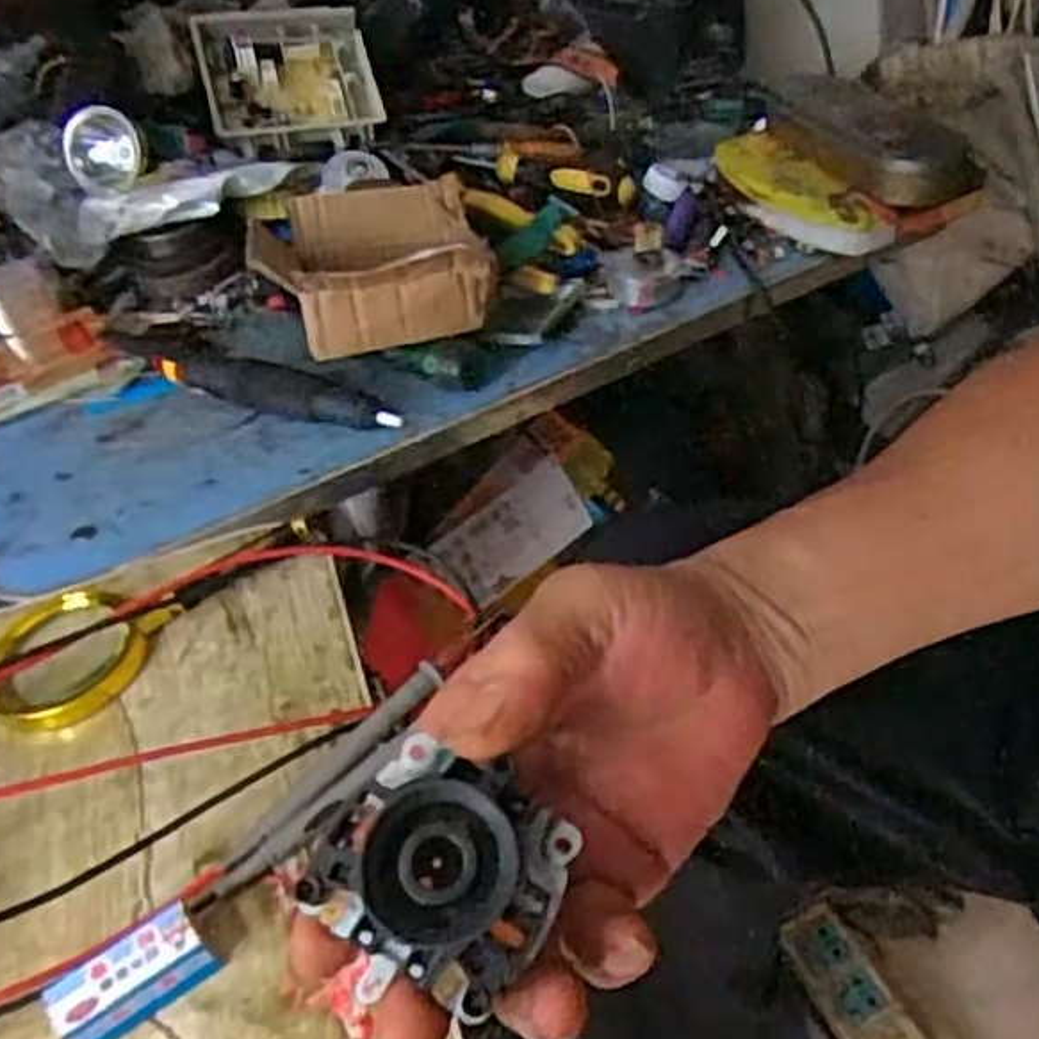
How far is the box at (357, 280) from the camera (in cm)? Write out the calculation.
Edge pixels: (265, 278), (483, 238)
Real size ≈ 13.0 cm
Apparent size = √((483 - 265)² + (278 - 238)²) = 222 px
Focal length ≈ 1060 px
Depth = focal length × real size / apparent size = 1060 × 13.0 / 222 = 62.1 cm
